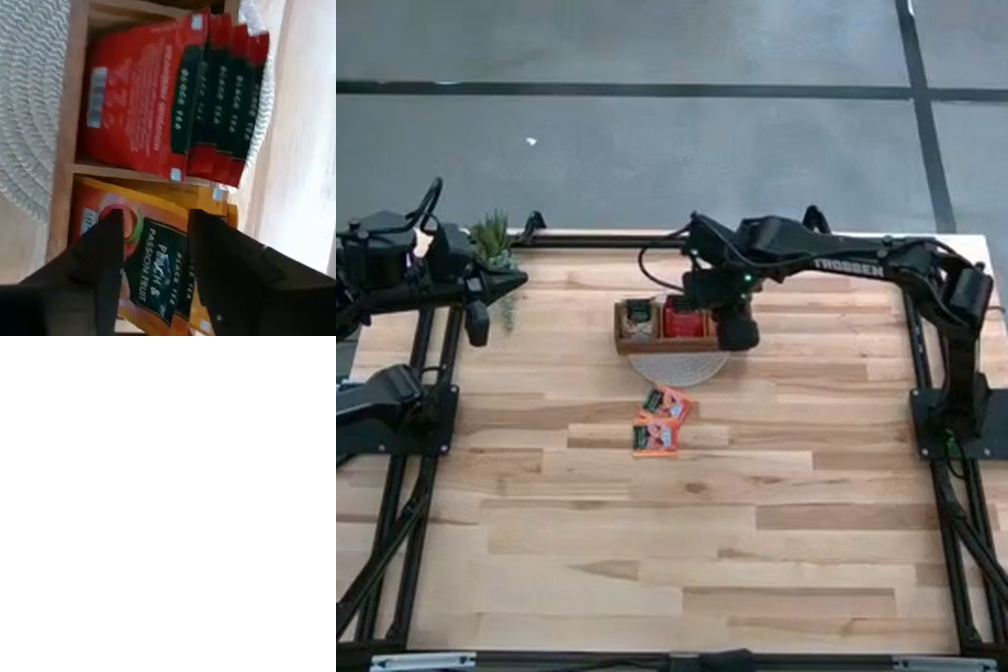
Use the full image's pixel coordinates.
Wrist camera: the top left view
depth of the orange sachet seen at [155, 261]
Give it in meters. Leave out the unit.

0.137

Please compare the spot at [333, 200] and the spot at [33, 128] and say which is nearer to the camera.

spot at [33, 128]

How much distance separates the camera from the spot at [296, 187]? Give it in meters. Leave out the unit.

0.229

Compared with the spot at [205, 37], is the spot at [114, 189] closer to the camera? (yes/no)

no

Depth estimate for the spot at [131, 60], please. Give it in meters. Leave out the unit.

0.140

